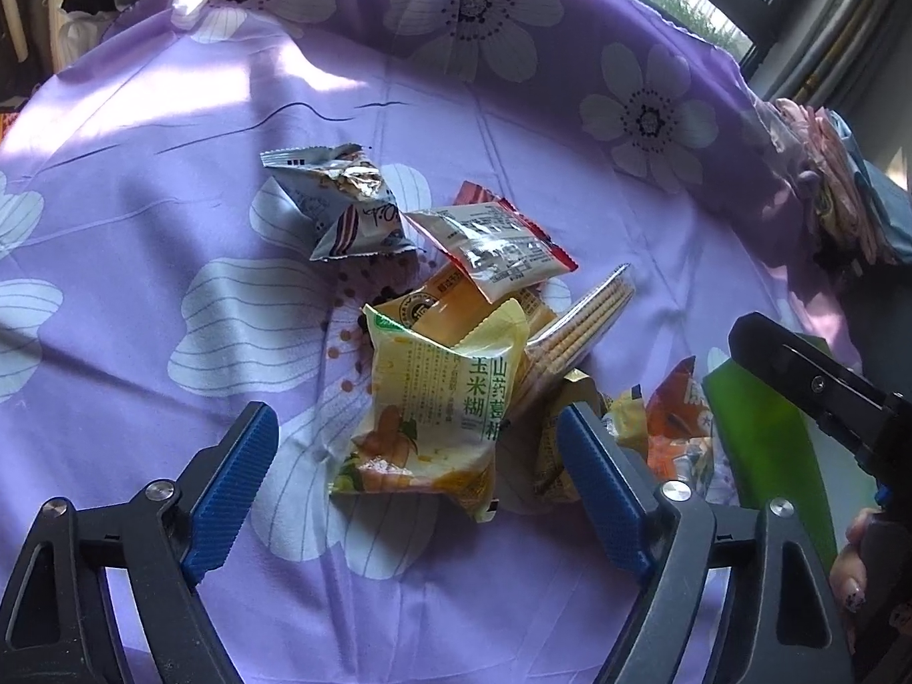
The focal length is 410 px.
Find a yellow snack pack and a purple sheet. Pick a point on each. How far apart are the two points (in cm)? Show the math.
Yellow snack pack: pixel (427, 434), depth ≈ 15.6 cm
Purple sheet: pixel (123, 286), depth ≈ 16.8 cm
Difference across the image ≈ 16.2 cm
Depth difference = 16.8 − 15.6 = 1.2 cm
Distance = √(difference across the image² + depth difference²) = √(16.2² + 1.2²) = 16.2 cm
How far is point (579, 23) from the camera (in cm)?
42.7
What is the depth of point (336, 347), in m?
0.190
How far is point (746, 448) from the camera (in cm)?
21.5
